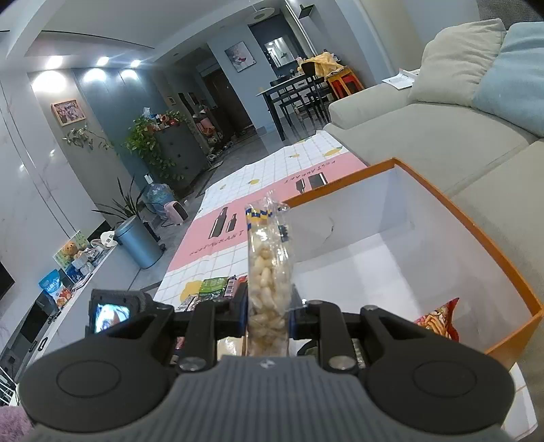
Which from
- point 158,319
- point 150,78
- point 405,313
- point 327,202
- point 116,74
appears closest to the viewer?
point 158,319

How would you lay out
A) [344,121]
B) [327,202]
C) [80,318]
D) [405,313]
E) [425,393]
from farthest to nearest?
[80,318] > [344,121] > [327,202] > [405,313] > [425,393]

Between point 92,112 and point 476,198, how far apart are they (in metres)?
3.16

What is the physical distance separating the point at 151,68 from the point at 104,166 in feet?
9.14

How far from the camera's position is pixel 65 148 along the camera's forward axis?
5.465 ft

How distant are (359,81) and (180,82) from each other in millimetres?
3872

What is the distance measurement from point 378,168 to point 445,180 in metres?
0.19

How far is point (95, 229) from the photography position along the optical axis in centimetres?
181.9

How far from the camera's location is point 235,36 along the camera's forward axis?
3.79m

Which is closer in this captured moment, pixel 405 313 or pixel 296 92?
pixel 405 313

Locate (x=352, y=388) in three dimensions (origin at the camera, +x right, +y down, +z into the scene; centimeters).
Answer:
(1.8, 3.5, 4.6)

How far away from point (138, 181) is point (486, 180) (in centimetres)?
292.4

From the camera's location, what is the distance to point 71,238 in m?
1.54

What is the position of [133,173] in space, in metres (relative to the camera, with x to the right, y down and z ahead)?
(-1.506, -0.628, 2.498)

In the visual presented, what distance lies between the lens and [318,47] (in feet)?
10.05

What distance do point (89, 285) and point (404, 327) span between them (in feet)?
6.01

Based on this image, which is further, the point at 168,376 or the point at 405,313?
the point at 405,313

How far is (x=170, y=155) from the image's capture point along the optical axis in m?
2.95

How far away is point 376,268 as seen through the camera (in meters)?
0.32

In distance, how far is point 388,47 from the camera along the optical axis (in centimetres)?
180.7

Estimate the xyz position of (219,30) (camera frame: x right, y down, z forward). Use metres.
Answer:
(-0.889, -3.559, 3.446)

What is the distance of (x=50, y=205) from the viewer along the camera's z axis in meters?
1.43

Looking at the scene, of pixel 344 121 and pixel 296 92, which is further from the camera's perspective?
pixel 296 92
